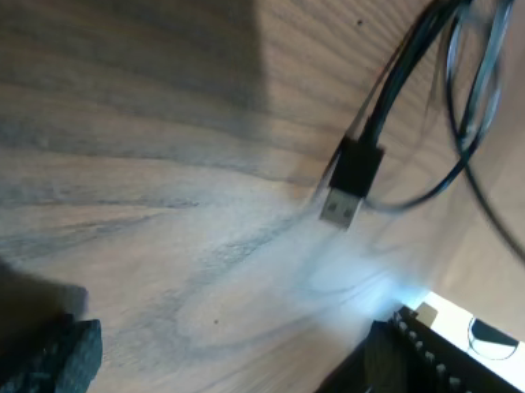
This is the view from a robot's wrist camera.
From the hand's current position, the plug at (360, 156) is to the right.
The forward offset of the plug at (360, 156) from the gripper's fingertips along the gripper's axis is 9 cm.
